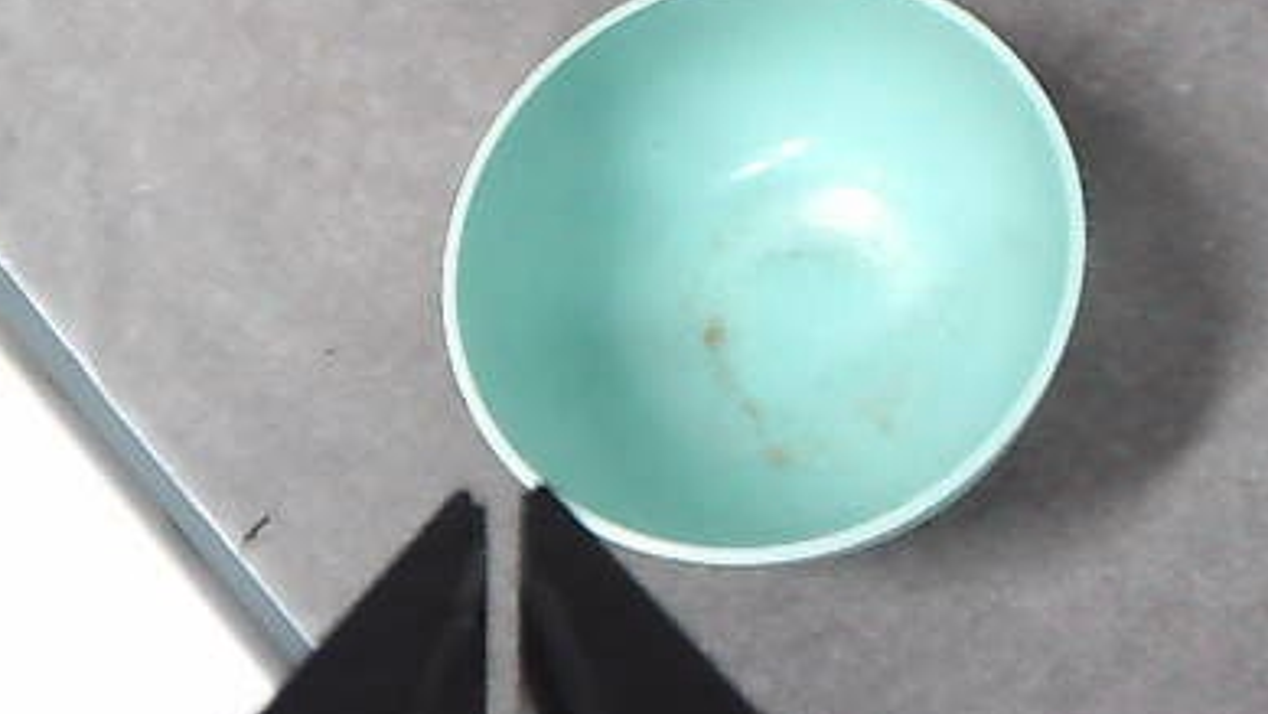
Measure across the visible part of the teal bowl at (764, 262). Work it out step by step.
True size ≈ 12.0 cm
Opposite edges: (444, 264), (1083, 264)
Size in pixels = 1083 − 444 = 639 px
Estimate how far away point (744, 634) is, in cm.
29.9
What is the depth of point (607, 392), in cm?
30.8
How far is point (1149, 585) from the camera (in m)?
0.273
